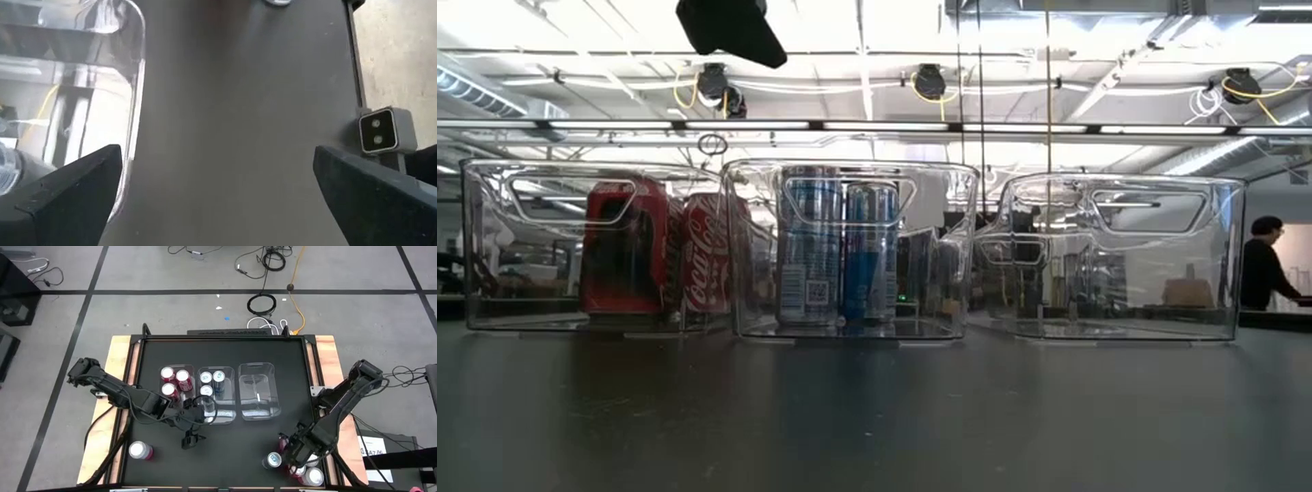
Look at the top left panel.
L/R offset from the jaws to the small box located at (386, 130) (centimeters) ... right: 18.8
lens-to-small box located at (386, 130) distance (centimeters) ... 29.1
